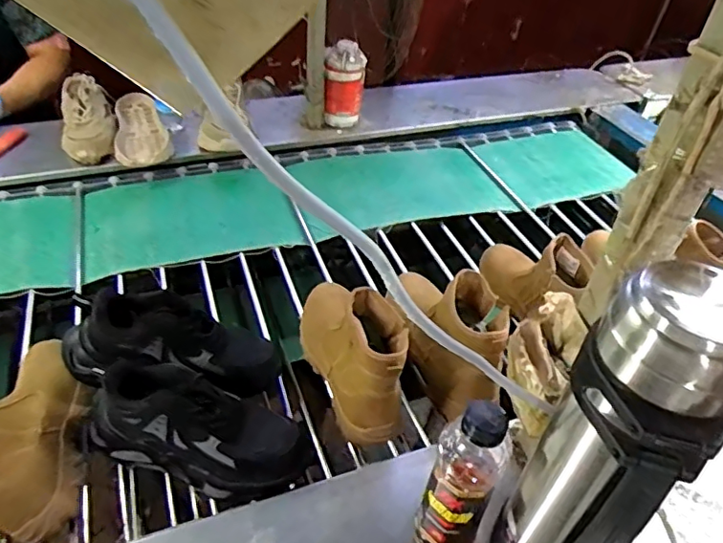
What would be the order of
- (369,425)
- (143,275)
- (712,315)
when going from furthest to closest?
(143,275)
(369,425)
(712,315)

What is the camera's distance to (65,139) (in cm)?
105.5

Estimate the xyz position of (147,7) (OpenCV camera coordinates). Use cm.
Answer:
(-7.8, -9.6, 20.2)

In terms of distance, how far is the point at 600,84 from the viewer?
159.2 centimetres

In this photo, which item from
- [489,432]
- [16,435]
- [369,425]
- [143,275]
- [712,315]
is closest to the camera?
[712,315]

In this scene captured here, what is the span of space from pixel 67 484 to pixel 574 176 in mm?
1182

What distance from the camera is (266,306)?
1201 mm

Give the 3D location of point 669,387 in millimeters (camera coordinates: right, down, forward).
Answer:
(215, 81, 387)

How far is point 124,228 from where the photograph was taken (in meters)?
0.978

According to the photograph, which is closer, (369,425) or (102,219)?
(369,425)

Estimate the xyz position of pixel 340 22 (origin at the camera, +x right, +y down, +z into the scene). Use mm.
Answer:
(-51, -619, 1382)

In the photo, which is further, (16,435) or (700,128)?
(16,435)

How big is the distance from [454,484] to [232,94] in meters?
0.910

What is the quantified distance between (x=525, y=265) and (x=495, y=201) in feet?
1.035

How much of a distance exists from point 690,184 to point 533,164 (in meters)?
0.952

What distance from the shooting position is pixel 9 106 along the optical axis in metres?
1.148

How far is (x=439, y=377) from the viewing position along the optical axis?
2.522 ft

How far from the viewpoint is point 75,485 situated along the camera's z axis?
0.621 metres

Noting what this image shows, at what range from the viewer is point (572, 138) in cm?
142.1

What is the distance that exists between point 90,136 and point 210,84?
0.966 metres

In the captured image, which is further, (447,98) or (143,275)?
(447,98)

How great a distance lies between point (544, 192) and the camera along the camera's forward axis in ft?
4.180

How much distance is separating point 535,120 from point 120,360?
1.212 metres
